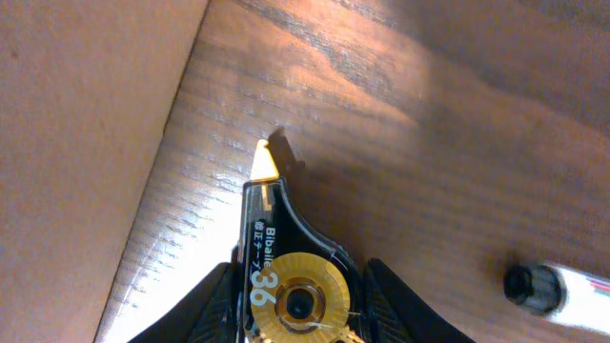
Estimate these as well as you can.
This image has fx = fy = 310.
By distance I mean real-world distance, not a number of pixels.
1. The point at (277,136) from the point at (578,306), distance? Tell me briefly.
Roughly 9.8 cm in a straight line.
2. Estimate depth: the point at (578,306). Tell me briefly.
Roughly 8.5 cm.
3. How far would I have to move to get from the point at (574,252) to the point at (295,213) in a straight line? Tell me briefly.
Around 9.2 cm, point to point.
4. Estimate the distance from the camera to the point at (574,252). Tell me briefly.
Looks like 9.9 cm.
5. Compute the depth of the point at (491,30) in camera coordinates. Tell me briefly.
Roughly 9.5 cm.
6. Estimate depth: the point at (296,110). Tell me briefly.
Roughly 9.8 cm.
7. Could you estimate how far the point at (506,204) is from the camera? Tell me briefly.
Roughly 9.8 cm.
